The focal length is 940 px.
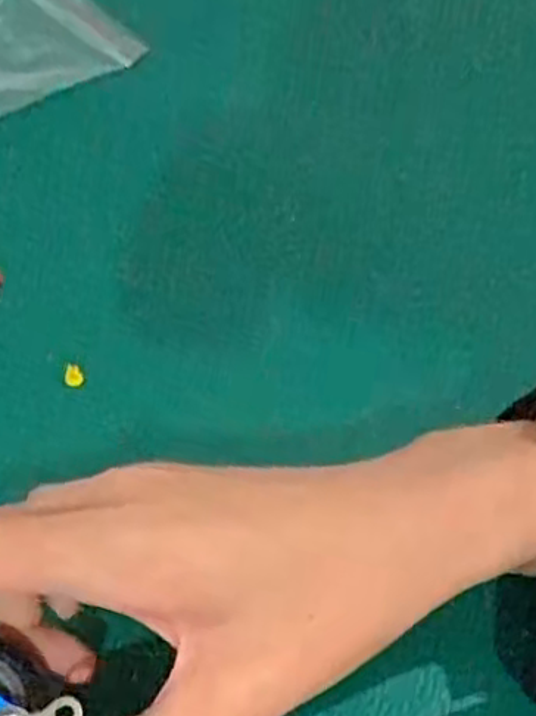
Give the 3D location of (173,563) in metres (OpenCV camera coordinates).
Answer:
(-0.021, 0.047, 0.207)

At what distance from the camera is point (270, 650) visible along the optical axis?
21.1 cm

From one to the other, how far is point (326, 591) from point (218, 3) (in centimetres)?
42.3

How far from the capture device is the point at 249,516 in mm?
222

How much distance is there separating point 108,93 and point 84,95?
0.011 metres

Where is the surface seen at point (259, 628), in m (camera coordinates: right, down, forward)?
(-0.002, 0.063, 0.211)

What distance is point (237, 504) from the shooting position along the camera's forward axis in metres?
0.225

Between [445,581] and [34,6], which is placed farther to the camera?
[34,6]

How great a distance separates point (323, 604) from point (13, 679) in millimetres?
82

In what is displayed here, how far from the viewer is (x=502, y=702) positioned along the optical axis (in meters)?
0.263

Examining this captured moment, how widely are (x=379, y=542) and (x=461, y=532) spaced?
0.021 metres

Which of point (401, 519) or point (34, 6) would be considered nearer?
point (401, 519)

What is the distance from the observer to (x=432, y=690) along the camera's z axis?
0.866ft

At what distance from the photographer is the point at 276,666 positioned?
0.211 metres

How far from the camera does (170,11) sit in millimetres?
588

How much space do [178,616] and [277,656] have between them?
0.083 feet

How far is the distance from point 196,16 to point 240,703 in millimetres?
462

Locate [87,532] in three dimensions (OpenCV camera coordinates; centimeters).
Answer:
(-4.0, 4.0, 20.7)

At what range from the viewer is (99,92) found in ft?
1.486

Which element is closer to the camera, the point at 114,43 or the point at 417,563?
the point at 417,563

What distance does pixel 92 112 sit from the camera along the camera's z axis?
45.7 centimetres
